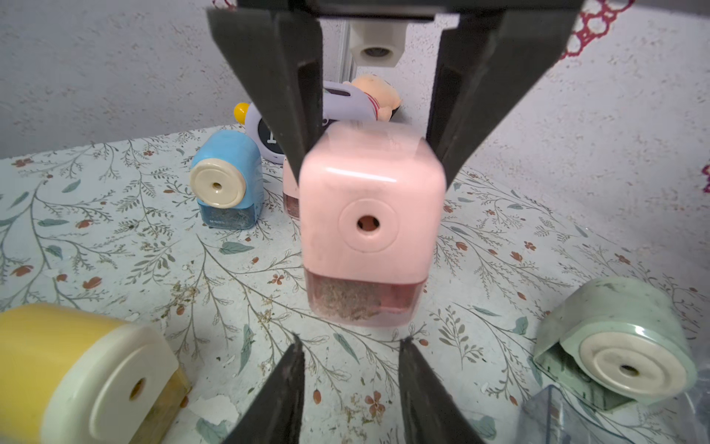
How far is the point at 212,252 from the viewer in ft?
0.83

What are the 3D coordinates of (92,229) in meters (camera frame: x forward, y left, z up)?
(0.250, 0.262, -0.011)

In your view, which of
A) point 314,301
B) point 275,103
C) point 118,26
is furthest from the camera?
point 118,26

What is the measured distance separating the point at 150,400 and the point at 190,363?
0.192ft

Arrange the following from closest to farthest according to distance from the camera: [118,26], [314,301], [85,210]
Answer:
[314,301] → [85,210] → [118,26]

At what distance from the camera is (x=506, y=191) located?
1.515ft

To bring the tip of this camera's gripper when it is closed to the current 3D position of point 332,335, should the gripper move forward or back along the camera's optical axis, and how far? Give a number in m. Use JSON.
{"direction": "forward", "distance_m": 0.117}

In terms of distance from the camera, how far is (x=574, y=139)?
1.391 feet

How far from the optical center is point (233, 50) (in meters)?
0.06

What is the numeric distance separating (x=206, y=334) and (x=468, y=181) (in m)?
0.45

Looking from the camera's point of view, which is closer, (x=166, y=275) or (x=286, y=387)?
(x=286, y=387)

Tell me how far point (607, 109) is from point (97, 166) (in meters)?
0.74

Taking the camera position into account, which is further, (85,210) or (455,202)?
(455,202)

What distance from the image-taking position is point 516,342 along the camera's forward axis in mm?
238

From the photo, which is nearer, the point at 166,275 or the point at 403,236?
the point at 403,236

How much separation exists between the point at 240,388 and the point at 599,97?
1.926 feet

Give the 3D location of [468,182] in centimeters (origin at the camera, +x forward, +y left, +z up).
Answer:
(46.4, -21.8, 6.2)

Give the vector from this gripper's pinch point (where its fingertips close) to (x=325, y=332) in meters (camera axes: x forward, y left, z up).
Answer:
(0.118, 0.023, -0.041)

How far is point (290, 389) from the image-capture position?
79mm

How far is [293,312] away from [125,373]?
126 mm

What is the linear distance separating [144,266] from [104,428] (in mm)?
163

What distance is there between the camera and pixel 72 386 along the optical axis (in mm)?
93

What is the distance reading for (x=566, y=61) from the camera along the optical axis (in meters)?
0.40

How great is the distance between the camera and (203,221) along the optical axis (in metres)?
0.27

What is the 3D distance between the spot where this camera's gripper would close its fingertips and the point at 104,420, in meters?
0.10

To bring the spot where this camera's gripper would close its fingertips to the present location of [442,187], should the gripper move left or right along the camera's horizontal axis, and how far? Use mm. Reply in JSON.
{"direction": "right", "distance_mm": 27}

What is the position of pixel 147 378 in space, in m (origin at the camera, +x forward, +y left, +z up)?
(0.118, 0.097, -0.071)
